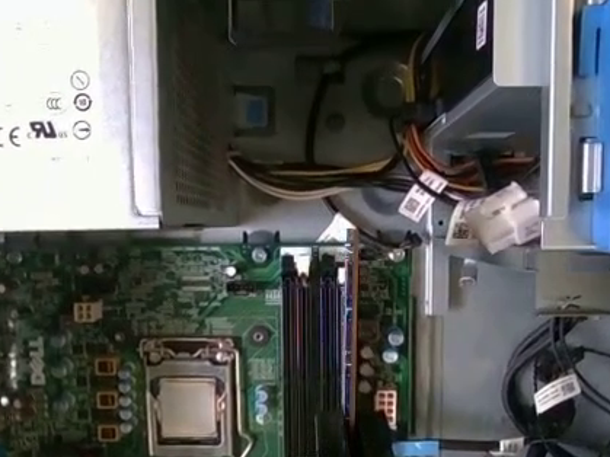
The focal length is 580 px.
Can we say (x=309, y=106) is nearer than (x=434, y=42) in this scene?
No

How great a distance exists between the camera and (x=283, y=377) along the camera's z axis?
30.0 cm

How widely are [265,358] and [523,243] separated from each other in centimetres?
16.6

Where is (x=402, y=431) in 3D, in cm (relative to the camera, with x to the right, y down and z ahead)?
(5.3, 11.0, 30.3)

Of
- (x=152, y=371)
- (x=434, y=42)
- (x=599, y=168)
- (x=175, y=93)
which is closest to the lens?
(x=599, y=168)

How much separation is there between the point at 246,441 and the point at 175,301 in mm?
85

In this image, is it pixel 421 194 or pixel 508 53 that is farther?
pixel 421 194

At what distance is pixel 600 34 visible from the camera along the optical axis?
15.5cm

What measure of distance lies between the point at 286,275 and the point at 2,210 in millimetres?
156

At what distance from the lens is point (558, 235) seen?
0.16 meters

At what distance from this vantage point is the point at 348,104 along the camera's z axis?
0.31 m

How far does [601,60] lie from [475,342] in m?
0.20

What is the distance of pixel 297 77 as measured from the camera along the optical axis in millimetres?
314

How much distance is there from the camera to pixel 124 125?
0.533 feet

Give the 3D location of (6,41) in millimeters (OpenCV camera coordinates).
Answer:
(-82, -51, 163)

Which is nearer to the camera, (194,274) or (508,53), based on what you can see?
(508,53)

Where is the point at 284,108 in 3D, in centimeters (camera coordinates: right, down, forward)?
(-1.1, -6.3, 31.4)

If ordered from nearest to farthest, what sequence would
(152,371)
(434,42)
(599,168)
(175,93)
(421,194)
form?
(599,168) < (175,93) < (434,42) < (421,194) < (152,371)

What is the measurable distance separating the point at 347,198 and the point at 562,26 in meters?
0.17

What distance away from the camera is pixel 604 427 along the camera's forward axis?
314mm

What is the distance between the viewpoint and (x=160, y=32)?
166mm

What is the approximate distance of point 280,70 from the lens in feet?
1.03

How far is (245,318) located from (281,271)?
3.4 cm
